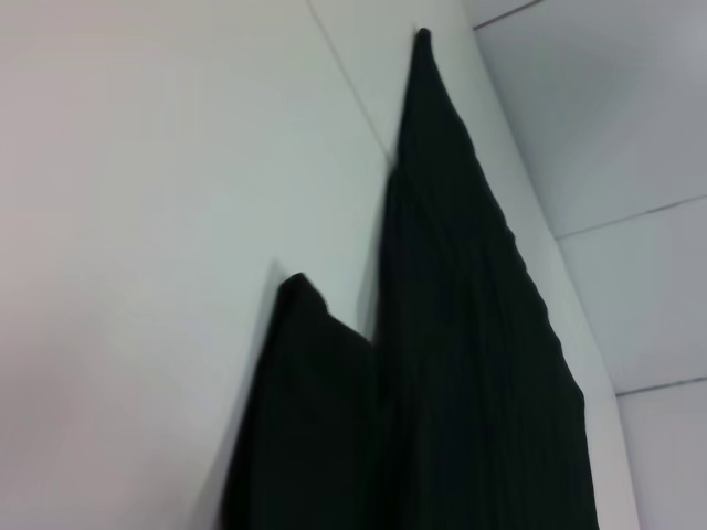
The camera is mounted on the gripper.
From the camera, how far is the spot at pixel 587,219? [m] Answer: 1.10 meters
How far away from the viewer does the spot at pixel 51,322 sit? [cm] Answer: 16 centimeters
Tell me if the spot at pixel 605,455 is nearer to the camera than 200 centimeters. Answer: yes
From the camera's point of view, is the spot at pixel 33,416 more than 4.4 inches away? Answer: yes
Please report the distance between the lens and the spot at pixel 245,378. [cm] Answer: 23 centimeters
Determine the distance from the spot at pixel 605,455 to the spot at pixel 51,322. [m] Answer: 0.97 meters
